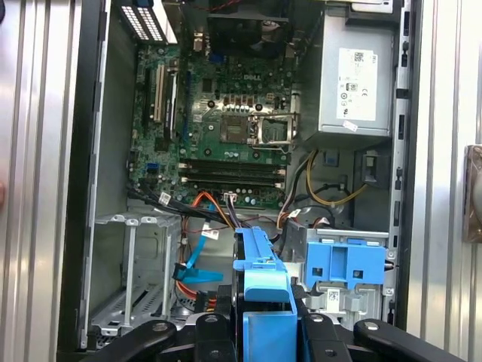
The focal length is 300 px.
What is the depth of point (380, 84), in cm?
32.4
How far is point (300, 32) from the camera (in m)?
0.38
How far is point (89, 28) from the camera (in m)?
0.31
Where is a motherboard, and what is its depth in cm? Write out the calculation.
Pixel: (215, 127)
Edges: (133, 120), (294, 134)
Span in the image = √((294 − 133)² + (134 − 120)²) = 162 px
Physical span ≈ 24.8 cm
Depth = focal length × physical span / span in the image = 300 × 24.8 / 162 = 45.9 cm
